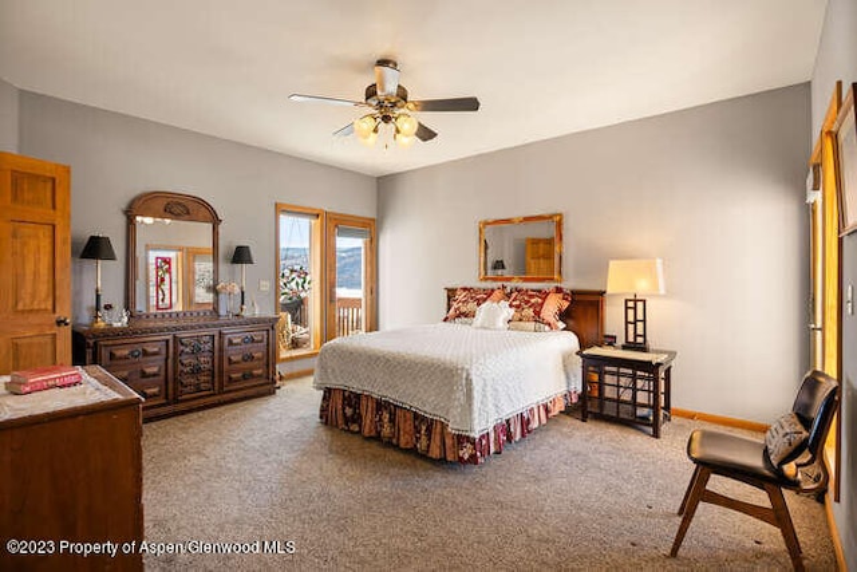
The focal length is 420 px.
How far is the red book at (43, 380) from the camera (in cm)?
164.6
